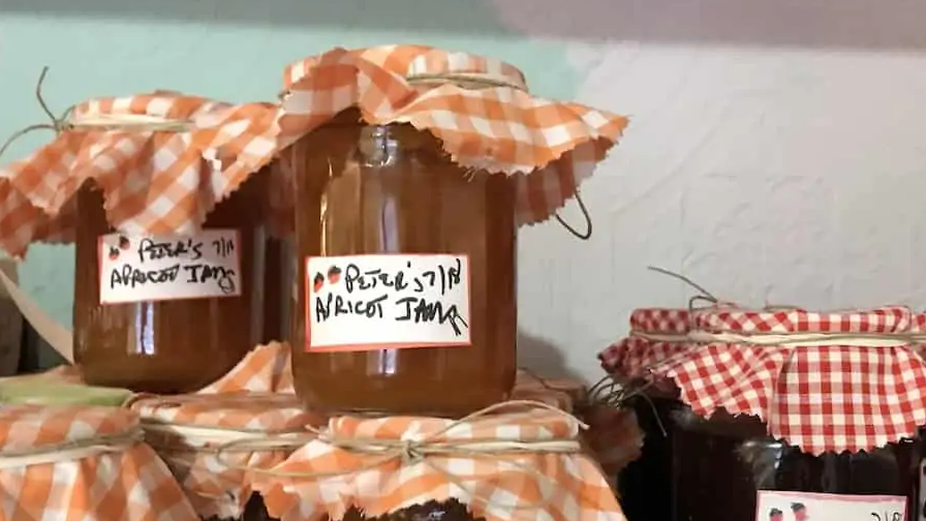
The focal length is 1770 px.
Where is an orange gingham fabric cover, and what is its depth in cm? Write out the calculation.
Location: (446, 115)
Edges: (284, 93), (610, 145)
Span in pixels = √((610 - 284)² + (145 - 93)²) = 330 px
True span ≈ 11.2 cm
Distance = focal length × true span / span in pixels = 1770 × 11.2 / 330 = 60.1 cm
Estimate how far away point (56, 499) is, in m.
0.563
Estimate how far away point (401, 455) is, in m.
0.586
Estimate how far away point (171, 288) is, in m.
0.684
